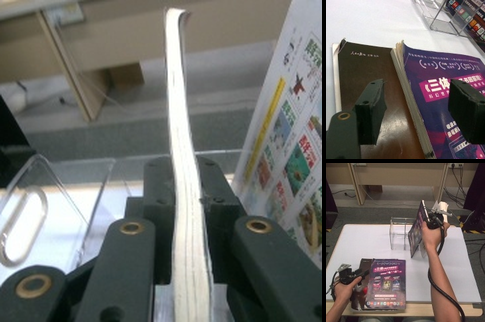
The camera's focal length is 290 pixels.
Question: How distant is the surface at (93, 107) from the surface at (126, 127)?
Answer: About 0.9 ft

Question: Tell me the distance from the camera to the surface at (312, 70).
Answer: About 0.5 ft

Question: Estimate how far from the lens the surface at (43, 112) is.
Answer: About 6.5 ft

